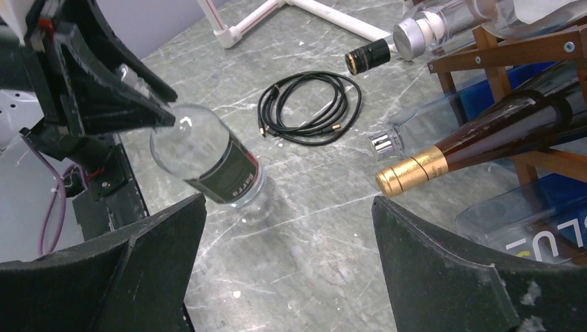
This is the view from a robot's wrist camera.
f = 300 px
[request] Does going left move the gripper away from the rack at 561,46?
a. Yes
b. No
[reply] a. Yes
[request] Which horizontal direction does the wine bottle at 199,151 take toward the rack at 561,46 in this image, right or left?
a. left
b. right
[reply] b. right
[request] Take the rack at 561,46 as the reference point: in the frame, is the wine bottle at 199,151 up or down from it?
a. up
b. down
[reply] b. down
